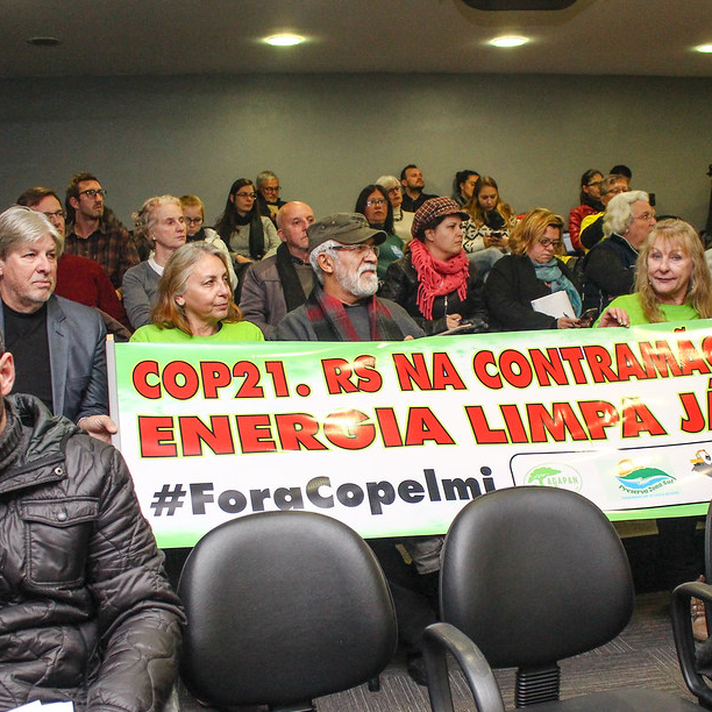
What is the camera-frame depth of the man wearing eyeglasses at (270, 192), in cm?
786.3
